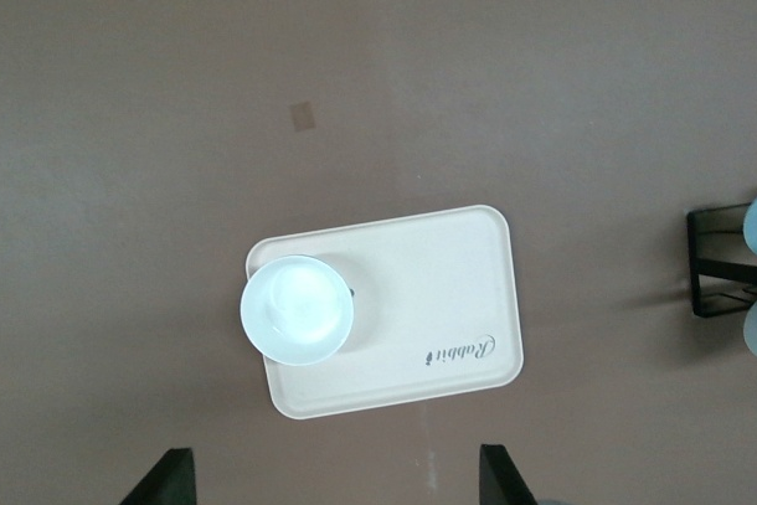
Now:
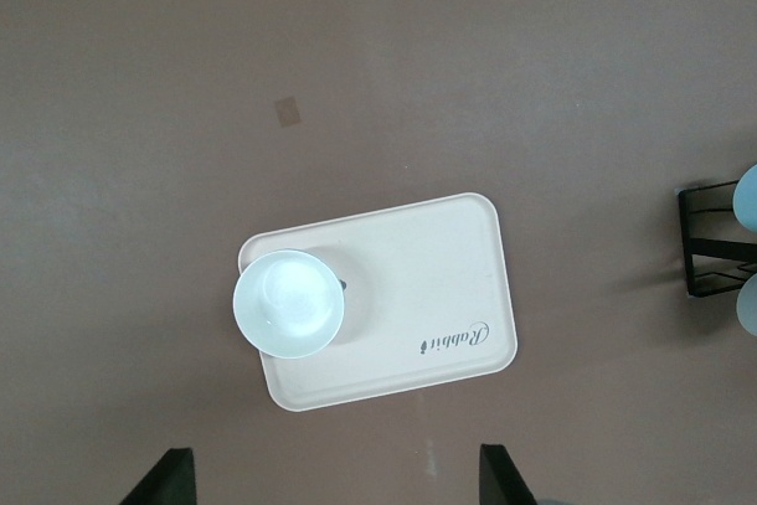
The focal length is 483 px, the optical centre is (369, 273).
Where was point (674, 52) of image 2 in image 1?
[688, 75]
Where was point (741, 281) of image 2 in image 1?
[746, 303]
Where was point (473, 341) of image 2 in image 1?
[479, 354]
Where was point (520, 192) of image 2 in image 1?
[531, 207]
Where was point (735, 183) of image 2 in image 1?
[744, 206]
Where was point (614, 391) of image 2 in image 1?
[617, 408]
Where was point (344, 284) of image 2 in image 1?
[352, 292]
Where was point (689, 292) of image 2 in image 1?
[694, 312]
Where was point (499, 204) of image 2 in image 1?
[510, 217]
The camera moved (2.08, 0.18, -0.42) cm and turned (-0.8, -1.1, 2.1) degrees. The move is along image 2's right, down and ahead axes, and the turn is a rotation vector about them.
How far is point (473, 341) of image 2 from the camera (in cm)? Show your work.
Same point in image 1: (479, 354)
Lens distortion: small
Corrected for the turn = (479, 354) rotated by (0.8, 1.1, -2.1) degrees = (491, 343)
Parallax in x = 491 − 473 = 18 px
Pixels from centre = 491 − 369 = 122 px
Depth = (focal length × move right − pixels from centre × move ahead) / parallax = (483 × 2.08 − 122 × (-0.42)) / 18 = (1004.64 − (-51.24)) / 18 = 1055.88 / 18 = 58.7 cm
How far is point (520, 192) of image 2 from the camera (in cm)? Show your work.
Same point in image 1: (531, 207)
Lens distortion: small
Corrected for the turn = (531, 207) rotated by (0.8, 1.1, -2.1) degrees = (539, 194)
Parallax in x = 539 − 520 = 19 px
Pixels from centre = 539 − 369 = 170 px
Depth = (focal length × move right − pixels from centre × move ahead) / parallax = (483 × 2.08 − 170 × (-0.42)) / 19 = (1004.64 − (-71.4)) / 19 = 1076.04 / 19 = 56.6 cm
